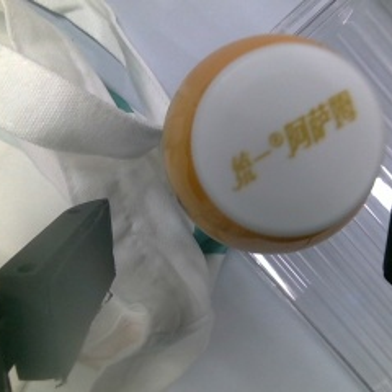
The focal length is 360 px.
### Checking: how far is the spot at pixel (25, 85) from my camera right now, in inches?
4.4

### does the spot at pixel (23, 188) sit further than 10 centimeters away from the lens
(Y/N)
Y.

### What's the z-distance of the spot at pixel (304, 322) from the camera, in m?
0.230

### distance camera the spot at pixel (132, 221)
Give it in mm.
167

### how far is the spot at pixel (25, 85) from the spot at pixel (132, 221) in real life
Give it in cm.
7.5

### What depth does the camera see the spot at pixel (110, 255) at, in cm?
10.2

